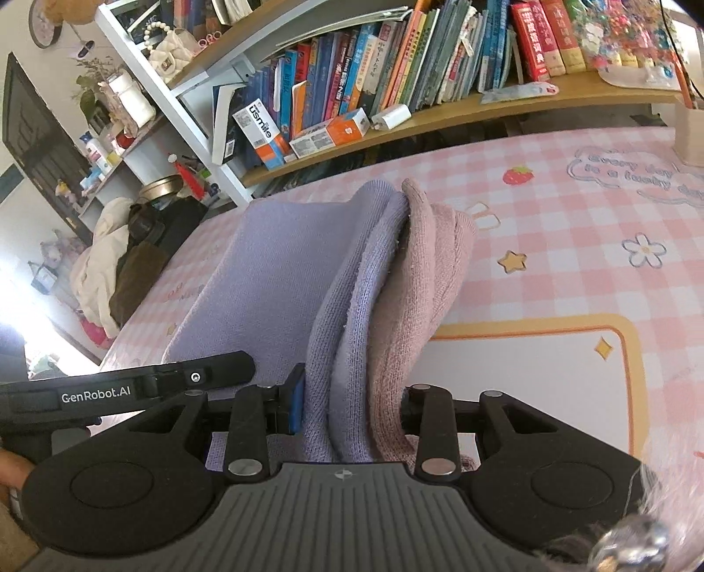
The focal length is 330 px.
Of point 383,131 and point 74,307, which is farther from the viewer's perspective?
point 74,307

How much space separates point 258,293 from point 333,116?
50.4 centimetres

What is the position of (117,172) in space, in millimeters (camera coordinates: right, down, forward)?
(-901, -487, 1026)

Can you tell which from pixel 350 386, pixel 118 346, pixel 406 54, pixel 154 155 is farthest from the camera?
pixel 154 155

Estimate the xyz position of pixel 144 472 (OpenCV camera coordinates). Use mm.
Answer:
(-38, 35, 48)

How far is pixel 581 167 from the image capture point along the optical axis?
27.6cm

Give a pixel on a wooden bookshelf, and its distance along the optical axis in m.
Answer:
(440, 114), 0.442 m

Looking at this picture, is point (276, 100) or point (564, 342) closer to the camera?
point (564, 342)

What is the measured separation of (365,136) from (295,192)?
0.170 m

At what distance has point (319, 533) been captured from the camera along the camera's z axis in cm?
4.1

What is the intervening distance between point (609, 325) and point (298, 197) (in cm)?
51.4

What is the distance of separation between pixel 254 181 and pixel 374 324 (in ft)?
2.087

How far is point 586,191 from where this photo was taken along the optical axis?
0.835 ft

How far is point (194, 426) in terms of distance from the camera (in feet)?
0.228

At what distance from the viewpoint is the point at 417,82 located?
44.8 cm

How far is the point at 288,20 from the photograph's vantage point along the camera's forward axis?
443mm

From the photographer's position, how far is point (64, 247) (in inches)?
76.53

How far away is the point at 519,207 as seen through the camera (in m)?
0.290
